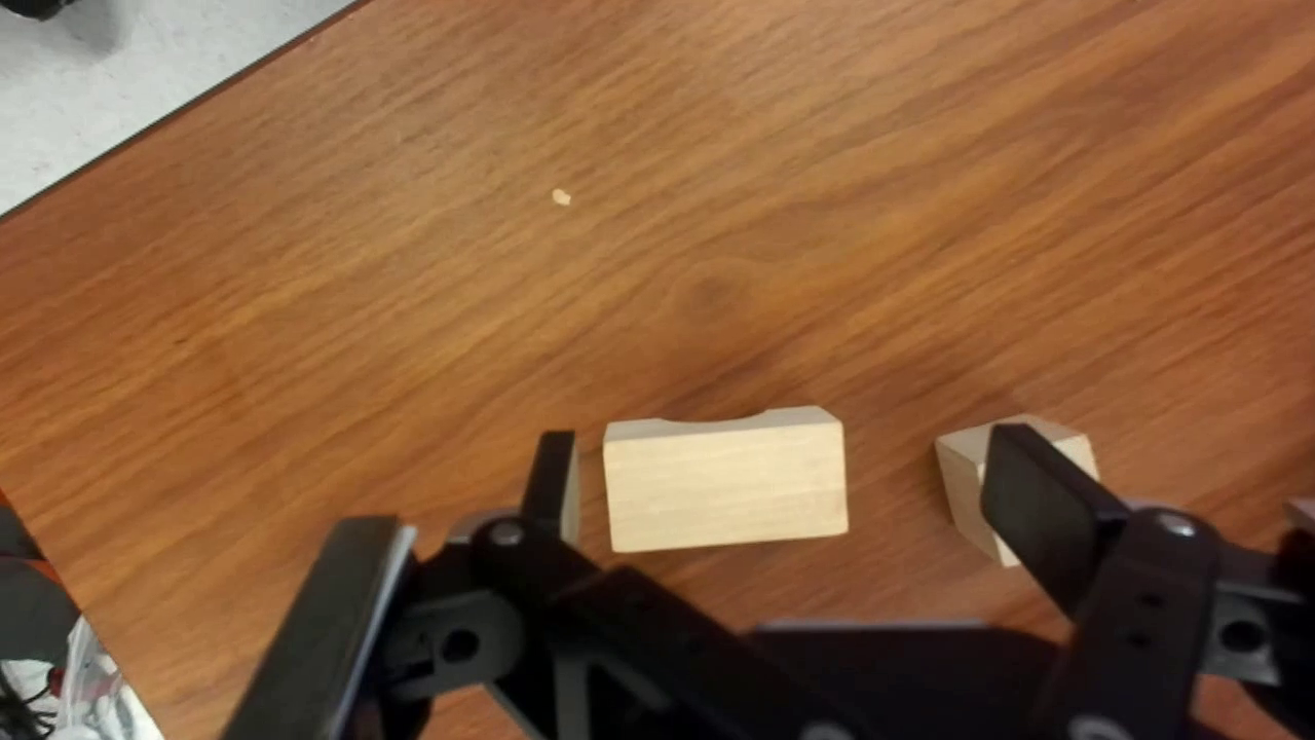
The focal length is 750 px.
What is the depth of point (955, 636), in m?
0.095
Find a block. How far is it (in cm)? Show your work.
Location: (719, 481)
Endpoints: (608, 488), (844, 469)
Apparent span = √((844 − 608)² + (488 − 469)²) = 237 px
Actual span ≈ 6.0 cm
Depth = focal length × actual span ÷ apparent span = 750 × 6.0 ÷ 237 = 19.0 cm
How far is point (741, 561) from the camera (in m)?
0.229
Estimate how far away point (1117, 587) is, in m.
0.094
